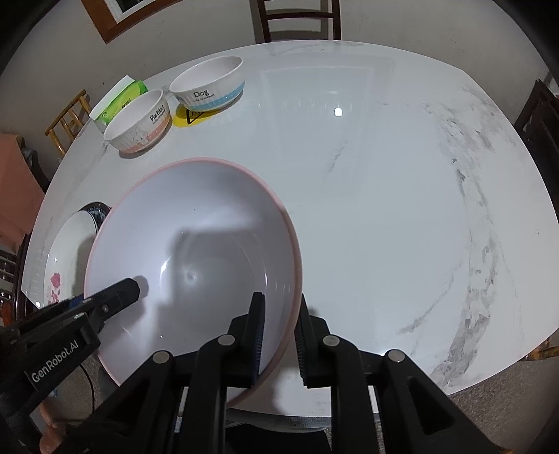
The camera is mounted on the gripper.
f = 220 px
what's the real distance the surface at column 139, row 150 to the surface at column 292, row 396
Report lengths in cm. 35.8cm
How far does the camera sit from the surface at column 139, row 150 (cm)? 25.3cm
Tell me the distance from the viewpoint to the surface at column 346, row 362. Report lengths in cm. 6.1cm
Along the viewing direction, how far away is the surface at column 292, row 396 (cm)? 13.7cm
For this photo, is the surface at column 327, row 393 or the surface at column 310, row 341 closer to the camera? The surface at column 310, row 341
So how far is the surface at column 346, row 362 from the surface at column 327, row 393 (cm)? 10.8cm
